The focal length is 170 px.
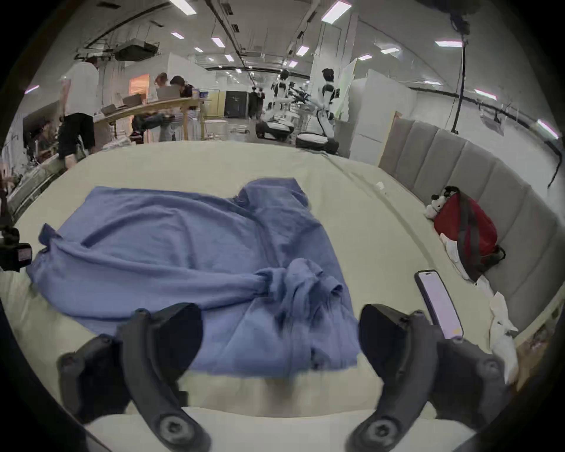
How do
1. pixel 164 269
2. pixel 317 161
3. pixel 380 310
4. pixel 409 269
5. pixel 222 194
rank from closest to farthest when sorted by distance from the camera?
pixel 380 310, pixel 164 269, pixel 409 269, pixel 222 194, pixel 317 161

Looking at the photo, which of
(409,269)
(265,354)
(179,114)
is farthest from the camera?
(179,114)

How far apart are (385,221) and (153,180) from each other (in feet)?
2.02

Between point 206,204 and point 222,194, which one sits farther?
point 222,194

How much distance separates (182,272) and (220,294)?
5.7 cm

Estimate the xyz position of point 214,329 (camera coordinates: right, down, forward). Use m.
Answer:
(-0.066, 0.100, 0.134)

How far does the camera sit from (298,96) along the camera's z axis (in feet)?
7.40

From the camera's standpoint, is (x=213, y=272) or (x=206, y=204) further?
(x=206, y=204)

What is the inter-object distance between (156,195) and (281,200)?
0.26 m

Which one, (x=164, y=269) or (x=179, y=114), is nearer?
(x=164, y=269)

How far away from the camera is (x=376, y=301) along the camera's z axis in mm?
197

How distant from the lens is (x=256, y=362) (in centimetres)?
10.9

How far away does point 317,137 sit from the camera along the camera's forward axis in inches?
95.98

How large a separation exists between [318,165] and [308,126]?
10.875 feet

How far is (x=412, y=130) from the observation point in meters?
0.57

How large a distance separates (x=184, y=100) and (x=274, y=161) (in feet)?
4.42

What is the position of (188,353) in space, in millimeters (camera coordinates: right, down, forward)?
(-48, 65, 61)

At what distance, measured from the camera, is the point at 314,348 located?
13.1cm

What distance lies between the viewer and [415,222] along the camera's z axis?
0.40 meters

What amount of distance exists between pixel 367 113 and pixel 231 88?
6.41m

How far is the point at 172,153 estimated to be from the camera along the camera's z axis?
535 mm

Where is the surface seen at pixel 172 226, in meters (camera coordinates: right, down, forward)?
(-0.180, 0.001, 0.236)

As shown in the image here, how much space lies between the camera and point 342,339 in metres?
0.14
